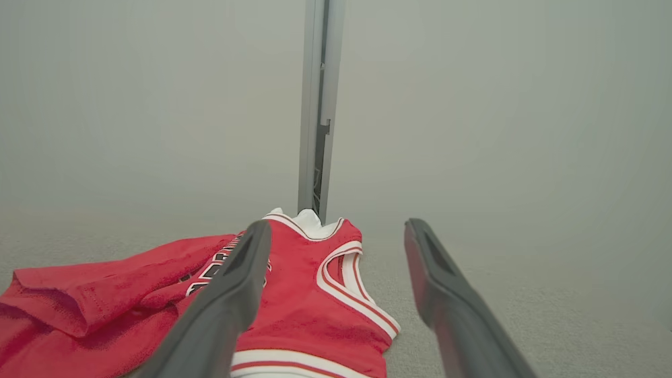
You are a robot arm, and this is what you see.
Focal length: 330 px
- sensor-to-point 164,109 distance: 764 mm
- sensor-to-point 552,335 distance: 330 mm
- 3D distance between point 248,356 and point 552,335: 300 mm
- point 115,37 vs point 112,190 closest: point 115,37
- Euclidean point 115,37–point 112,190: 369 mm
